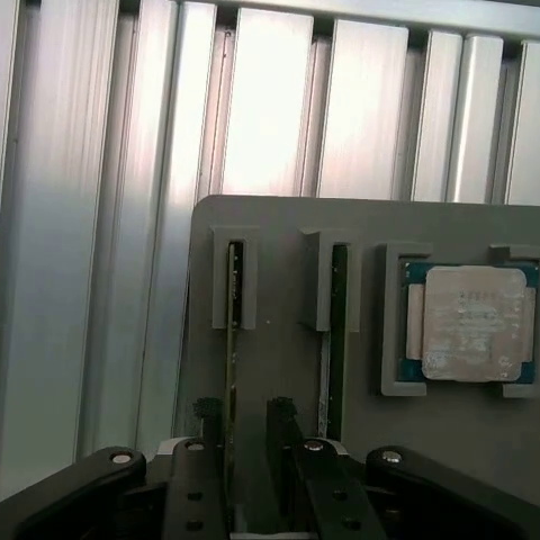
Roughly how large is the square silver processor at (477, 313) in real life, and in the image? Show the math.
Actual size: about 4.3 cm
Edges: (474, 382), (480, 267)
Apparent size = sqrt((480 - 474)^2 + (382 - 267)^2) = 115 px
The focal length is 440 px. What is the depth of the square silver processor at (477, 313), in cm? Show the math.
Depth = focal length * actual size / apparent size = 440 * 4.3 / 115 = 16.5 cm
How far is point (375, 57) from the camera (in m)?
0.183
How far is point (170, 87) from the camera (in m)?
0.182
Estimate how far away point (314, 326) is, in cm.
15.7
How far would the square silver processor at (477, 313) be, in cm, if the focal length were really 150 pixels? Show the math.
Depth = focal length * actual size / apparent size = 150 * 4.3 / 115 = 5.6 cm
